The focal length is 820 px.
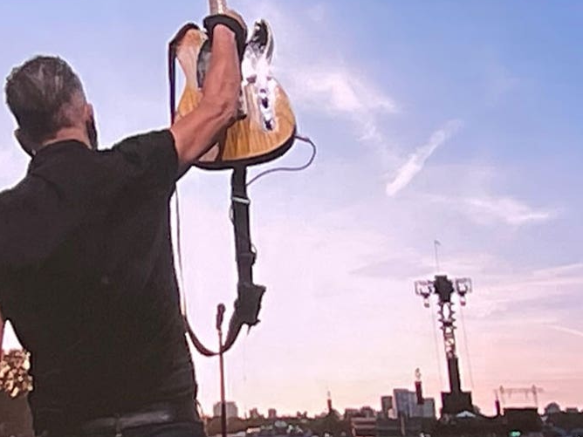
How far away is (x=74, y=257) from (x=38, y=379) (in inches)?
10.2

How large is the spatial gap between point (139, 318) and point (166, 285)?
0.28 feet

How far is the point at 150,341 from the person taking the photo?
1422mm

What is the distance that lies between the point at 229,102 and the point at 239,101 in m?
0.26

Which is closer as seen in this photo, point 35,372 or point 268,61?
point 35,372

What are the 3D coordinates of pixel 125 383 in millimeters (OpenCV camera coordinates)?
(-289, 287, 1409)

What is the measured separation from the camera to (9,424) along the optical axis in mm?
12960

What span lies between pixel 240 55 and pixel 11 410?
39.8ft

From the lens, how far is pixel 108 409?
1411mm

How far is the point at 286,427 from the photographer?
2939 cm

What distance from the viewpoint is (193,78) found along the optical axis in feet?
7.18

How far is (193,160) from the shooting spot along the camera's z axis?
61.2 inches

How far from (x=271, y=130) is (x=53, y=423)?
37.8 inches

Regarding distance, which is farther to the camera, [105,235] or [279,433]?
[279,433]

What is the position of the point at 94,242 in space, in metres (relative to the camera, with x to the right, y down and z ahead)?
(-0.34, 0.04, 1.39)

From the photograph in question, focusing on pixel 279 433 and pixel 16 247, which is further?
pixel 279 433

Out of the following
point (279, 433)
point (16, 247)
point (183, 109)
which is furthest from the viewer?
point (279, 433)

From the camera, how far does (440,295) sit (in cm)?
2645

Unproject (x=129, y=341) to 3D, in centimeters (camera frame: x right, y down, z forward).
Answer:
(-28, 21, 140)

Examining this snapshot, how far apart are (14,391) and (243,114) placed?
327 inches

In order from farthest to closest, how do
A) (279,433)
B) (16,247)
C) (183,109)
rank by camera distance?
(279,433)
(183,109)
(16,247)

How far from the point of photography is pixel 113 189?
4.64 feet

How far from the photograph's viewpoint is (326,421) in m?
35.3
